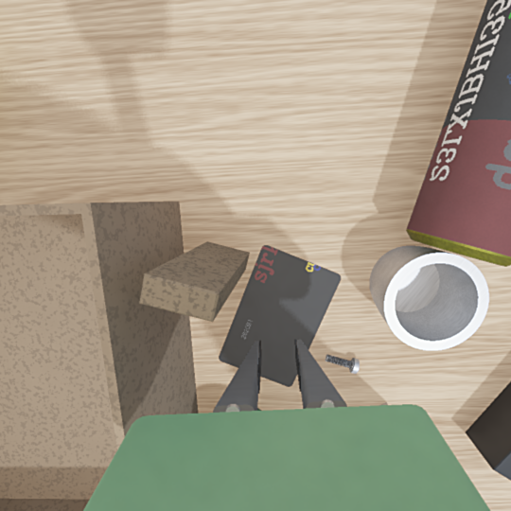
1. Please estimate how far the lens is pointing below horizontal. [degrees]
77°
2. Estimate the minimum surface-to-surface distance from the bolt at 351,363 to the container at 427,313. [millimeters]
35mm
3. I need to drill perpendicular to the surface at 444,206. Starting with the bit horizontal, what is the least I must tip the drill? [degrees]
35°
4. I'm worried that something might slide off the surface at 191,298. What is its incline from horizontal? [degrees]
0°
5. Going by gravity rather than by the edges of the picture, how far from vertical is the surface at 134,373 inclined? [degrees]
0°
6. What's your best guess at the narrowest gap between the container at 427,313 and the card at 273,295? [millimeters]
18mm
